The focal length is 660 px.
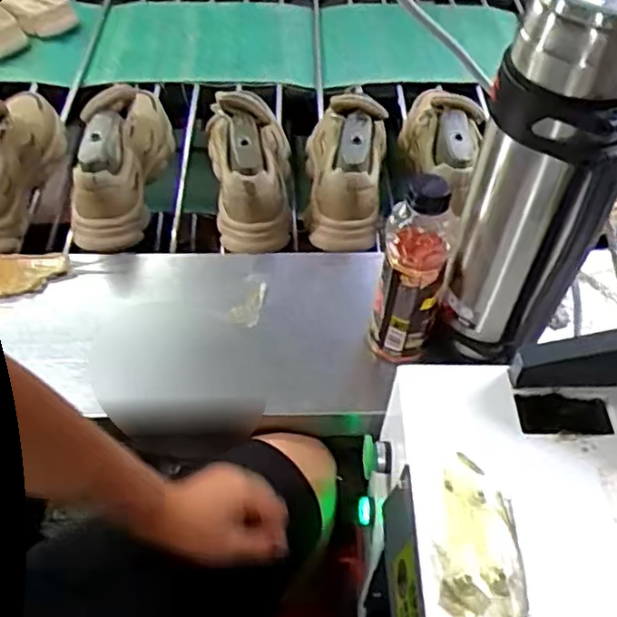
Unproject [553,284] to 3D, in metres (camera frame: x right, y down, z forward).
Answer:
(0.233, -0.023, 0.627)

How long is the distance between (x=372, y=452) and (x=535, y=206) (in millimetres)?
266

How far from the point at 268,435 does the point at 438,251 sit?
0.27 metres

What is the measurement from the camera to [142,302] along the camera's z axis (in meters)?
0.78

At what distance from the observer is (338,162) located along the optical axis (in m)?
0.81

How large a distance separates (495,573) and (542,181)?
0.32 meters

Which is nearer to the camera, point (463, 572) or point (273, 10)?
point (463, 572)

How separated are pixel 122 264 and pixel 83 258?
0.05 meters

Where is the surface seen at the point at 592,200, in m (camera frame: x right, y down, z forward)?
(0.236, -0.089, 0.546)

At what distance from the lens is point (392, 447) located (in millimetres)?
592

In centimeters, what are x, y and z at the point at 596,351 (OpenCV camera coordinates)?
(23.1, 3.5, 52.6)

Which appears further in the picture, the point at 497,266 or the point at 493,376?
the point at 497,266

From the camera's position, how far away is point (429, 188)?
593mm

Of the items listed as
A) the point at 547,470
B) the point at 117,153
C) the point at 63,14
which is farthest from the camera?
the point at 63,14

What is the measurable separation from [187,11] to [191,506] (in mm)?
948

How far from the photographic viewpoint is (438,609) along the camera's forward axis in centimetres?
44.4

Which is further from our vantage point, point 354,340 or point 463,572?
point 354,340

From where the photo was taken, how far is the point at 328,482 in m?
0.69

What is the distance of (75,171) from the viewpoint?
2.639 ft

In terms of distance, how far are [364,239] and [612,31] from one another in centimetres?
43.2

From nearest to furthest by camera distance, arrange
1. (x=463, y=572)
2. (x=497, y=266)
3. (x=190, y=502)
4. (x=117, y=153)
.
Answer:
(x=463, y=572) < (x=190, y=502) < (x=497, y=266) < (x=117, y=153)

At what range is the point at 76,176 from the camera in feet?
2.64

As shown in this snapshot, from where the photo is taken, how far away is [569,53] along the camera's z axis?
1.565 feet
